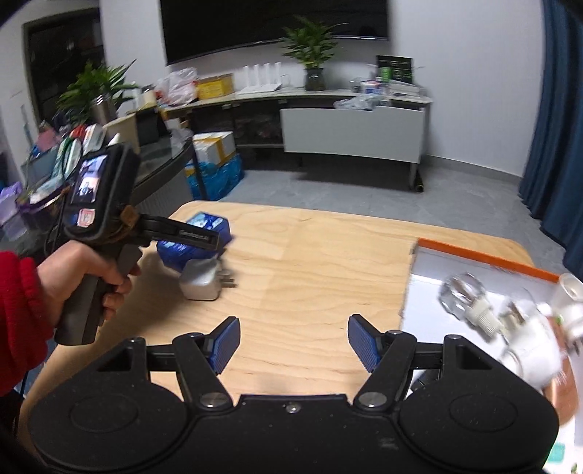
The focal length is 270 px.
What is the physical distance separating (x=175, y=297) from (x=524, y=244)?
128.2cm

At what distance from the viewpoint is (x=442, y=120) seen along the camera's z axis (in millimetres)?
1230

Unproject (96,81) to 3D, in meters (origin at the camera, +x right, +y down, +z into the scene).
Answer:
(-0.599, -0.533, 0.525)

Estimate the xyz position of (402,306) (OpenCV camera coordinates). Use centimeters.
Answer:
(10.9, 5.0, 25.5)

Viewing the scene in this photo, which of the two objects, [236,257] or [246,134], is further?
[246,134]

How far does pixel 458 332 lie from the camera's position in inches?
8.63

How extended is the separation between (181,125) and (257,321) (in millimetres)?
1410

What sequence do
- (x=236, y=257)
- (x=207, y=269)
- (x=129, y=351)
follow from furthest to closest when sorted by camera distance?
(x=236, y=257), (x=207, y=269), (x=129, y=351)

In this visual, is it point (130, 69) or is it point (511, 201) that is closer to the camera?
point (511, 201)

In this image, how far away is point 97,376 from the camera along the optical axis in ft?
0.18

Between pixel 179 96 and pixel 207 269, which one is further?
pixel 179 96

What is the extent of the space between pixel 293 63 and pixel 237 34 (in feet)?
1.27

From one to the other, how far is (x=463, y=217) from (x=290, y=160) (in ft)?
3.29

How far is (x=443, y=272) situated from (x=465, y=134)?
146.3cm

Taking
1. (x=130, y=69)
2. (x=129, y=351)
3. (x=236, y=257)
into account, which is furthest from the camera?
(x=130, y=69)

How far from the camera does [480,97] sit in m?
1.03

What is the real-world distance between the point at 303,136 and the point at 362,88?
0.38 m

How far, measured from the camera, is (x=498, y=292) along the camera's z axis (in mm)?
236

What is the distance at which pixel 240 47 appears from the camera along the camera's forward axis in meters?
1.23

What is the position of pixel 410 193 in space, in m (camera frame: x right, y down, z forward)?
(0.563, -0.309, 1.199)

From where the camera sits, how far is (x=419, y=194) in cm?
118.5

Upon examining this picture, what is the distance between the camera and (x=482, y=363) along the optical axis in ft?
0.22

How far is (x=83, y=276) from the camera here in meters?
0.18
